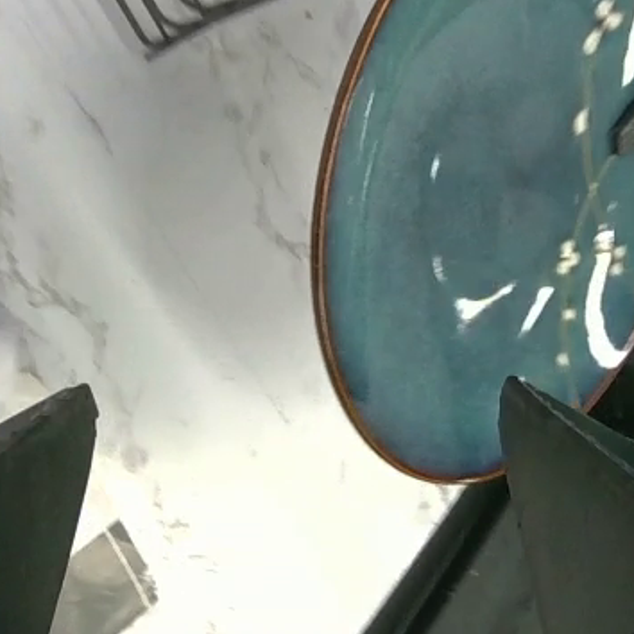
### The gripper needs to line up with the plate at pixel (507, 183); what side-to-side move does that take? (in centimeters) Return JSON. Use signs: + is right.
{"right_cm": 7.7}

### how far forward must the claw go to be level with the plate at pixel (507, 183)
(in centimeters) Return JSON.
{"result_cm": 11.8}

